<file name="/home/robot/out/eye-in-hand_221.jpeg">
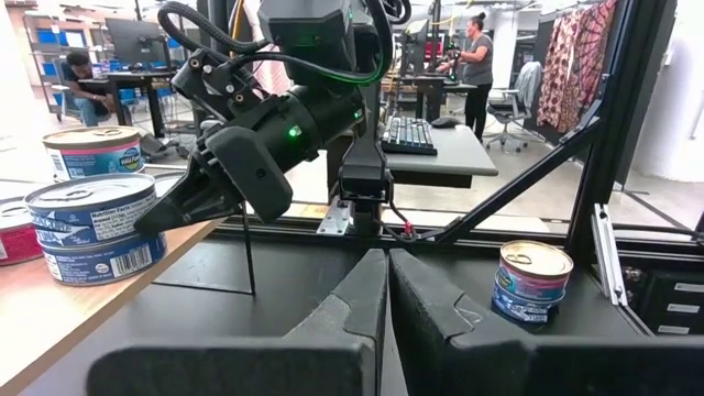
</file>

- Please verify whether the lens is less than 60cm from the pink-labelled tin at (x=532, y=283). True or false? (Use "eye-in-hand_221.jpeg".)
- true
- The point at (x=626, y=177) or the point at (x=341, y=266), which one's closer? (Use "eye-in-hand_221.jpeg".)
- the point at (x=341, y=266)
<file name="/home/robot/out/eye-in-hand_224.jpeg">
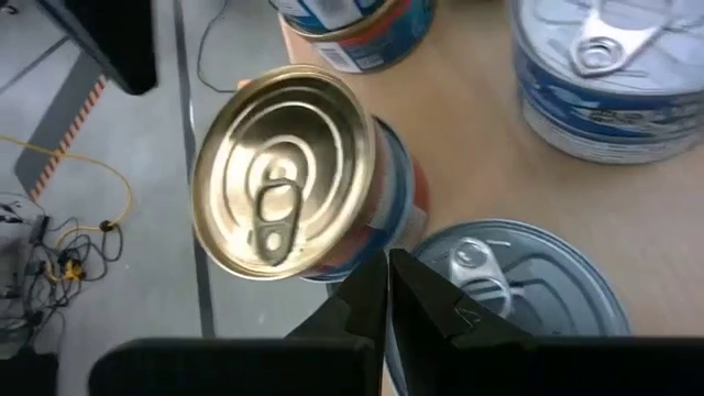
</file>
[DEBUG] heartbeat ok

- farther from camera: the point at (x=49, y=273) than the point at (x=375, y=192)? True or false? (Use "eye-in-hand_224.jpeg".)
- true
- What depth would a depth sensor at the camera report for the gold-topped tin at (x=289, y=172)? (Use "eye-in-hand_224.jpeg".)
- approx. 13cm
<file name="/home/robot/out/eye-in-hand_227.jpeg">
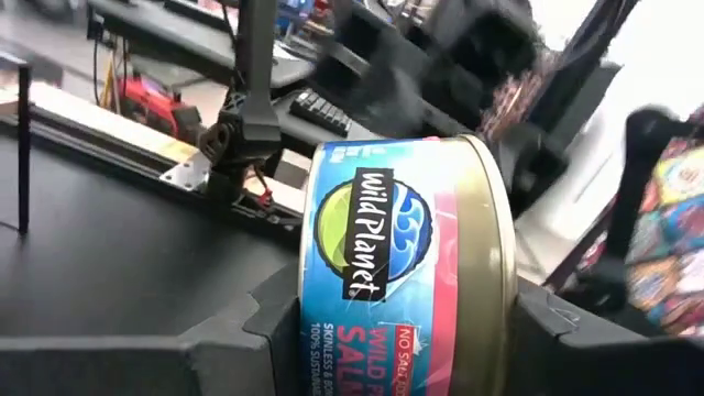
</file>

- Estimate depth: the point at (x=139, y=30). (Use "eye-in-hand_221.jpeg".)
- approx. 354cm
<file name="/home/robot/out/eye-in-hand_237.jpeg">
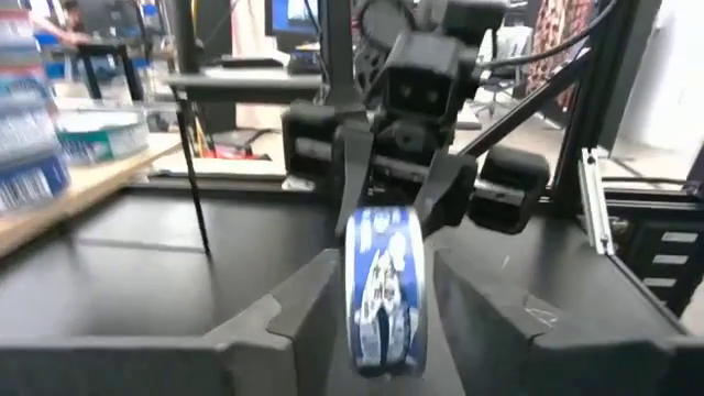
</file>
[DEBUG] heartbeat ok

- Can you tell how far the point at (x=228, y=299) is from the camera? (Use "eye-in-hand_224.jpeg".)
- approx. 130cm
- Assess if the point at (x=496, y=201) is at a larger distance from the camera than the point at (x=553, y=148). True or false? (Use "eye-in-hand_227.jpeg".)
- false
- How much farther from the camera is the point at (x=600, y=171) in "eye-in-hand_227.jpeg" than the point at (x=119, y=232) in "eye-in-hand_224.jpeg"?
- 176cm
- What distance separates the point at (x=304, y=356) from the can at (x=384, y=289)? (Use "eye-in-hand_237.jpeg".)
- approx. 5cm
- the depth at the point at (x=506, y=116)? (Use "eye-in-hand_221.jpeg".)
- approx. 421cm
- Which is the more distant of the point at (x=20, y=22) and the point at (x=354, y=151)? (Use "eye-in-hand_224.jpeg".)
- the point at (x=20, y=22)
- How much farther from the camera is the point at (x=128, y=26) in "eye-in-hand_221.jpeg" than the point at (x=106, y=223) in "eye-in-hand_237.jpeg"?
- 295cm
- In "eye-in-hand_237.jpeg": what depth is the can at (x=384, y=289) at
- approx. 11cm
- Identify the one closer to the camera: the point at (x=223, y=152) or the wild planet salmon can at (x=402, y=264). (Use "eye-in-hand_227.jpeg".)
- the wild planet salmon can at (x=402, y=264)
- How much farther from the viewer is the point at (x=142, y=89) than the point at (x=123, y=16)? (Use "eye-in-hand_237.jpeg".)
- approx. 70cm
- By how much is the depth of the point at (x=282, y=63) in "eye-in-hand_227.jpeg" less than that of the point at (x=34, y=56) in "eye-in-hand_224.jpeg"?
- 172cm
